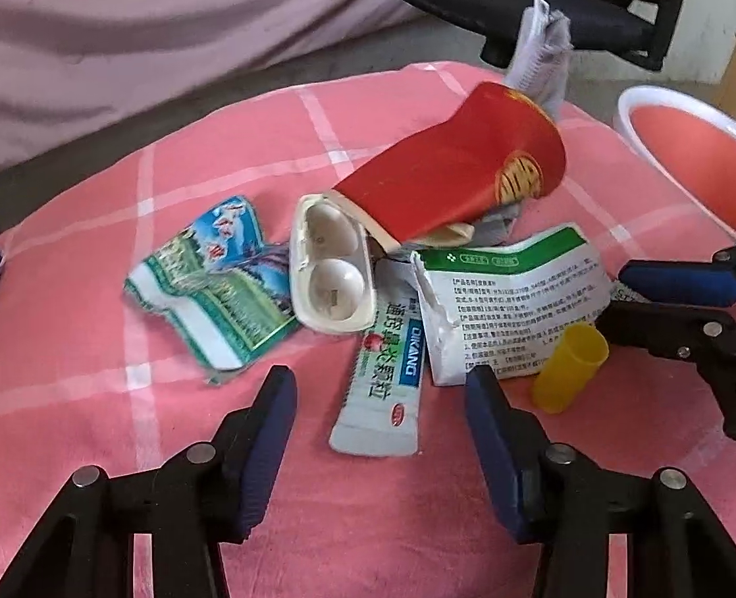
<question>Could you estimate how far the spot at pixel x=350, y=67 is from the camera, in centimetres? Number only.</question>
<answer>97.6</answer>
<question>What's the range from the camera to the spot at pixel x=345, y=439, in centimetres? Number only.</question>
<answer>10.9</answer>
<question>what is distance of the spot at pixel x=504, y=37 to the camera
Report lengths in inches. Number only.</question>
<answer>17.4</answer>
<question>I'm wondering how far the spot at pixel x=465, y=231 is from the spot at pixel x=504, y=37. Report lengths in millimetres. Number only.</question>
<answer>493</answer>
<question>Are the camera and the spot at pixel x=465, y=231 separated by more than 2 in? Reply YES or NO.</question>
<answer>YES</answer>
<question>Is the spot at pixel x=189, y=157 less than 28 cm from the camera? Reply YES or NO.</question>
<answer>YES</answer>
